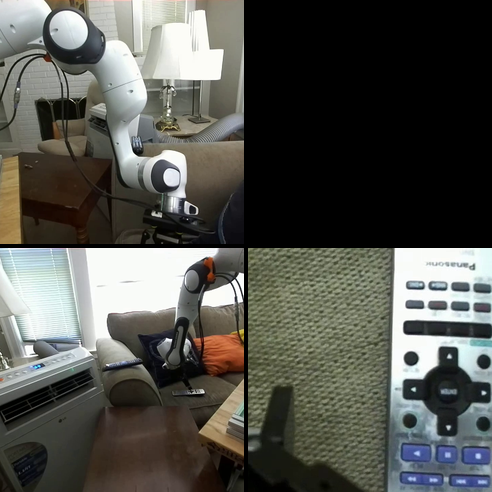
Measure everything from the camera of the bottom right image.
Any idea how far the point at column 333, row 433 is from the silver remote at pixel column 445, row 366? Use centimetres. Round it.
6 cm.

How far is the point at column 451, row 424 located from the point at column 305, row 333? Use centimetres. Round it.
8 cm.

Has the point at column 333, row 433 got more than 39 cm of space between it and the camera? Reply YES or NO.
NO.

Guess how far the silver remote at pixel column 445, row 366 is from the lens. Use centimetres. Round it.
19 cm.

